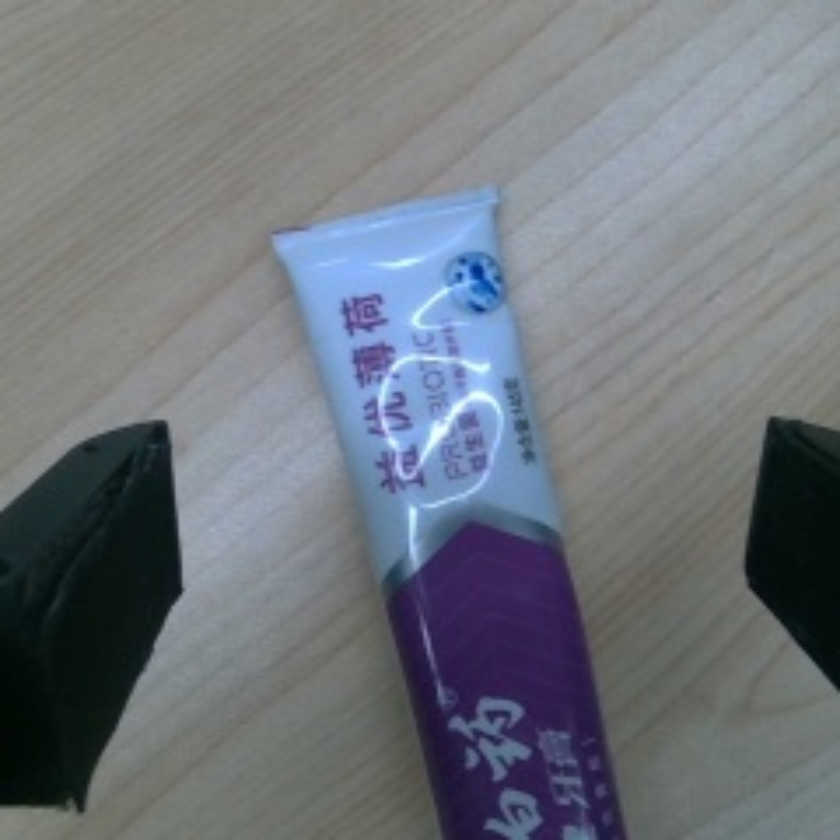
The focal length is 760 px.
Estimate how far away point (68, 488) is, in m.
0.079
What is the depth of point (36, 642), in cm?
6.5
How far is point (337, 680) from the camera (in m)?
0.155
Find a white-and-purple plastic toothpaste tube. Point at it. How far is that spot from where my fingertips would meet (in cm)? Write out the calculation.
Where the fingertips would meet: pixel (446, 470), depth ≈ 11.4 cm
White-and-purple plastic toothpaste tube: pixel (393, 271), depth ≈ 14.8 cm
Ahead = object depth − fingertip depth = 14.8 − 11.4 = 3.4 cm
Right of the fingertips ≈ -0.7 cm
Down from the fingertips ≈ -3.6 cm
Total distance = √(ahead² + right² + down²) = √(3.4² + (-0.7)² + (-3.6)²) = 5.0 cm
